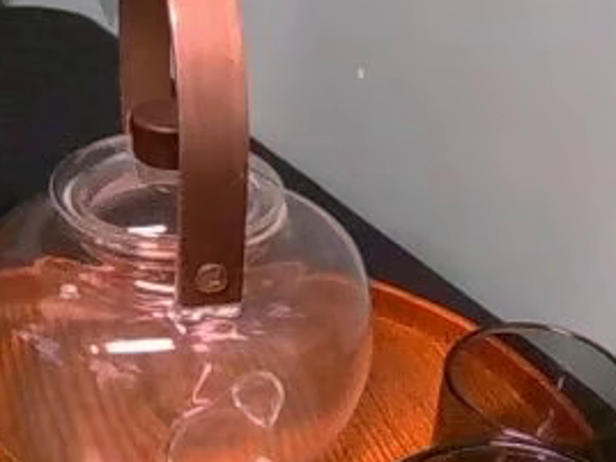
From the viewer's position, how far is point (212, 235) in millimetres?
269

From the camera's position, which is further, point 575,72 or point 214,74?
point 575,72

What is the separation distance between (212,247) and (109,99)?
0.42 metres

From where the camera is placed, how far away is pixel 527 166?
0.42m

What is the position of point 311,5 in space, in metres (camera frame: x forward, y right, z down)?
(0.553, 0.004, -0.133)

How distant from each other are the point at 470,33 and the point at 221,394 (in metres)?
0.24

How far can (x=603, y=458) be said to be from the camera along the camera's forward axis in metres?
0.28

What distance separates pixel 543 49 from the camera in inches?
15.79

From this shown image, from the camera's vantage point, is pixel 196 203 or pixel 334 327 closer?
pixel 196 203

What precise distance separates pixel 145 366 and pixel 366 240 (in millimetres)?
240

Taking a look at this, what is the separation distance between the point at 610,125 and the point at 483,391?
0.13 meters

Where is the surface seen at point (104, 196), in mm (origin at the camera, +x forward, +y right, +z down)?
(313, -65, -11)

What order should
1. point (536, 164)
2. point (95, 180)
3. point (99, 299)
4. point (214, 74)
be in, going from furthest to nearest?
point (536, 164)
point (95, 180)
point (99, 299)
point (214, 74)

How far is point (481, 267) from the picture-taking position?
463mm

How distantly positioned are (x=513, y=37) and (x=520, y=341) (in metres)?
0.16

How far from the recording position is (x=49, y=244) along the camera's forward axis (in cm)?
31.1

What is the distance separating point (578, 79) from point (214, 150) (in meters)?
0.20

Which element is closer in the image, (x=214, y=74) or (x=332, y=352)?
(x=214, y=74)

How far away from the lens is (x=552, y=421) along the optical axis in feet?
1.05

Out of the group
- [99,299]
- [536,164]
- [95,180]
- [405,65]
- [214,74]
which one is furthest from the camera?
[405,65]

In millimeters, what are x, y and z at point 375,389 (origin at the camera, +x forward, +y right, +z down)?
(382, 29, 67)

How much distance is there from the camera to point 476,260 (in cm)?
46.6

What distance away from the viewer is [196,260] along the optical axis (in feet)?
0.89
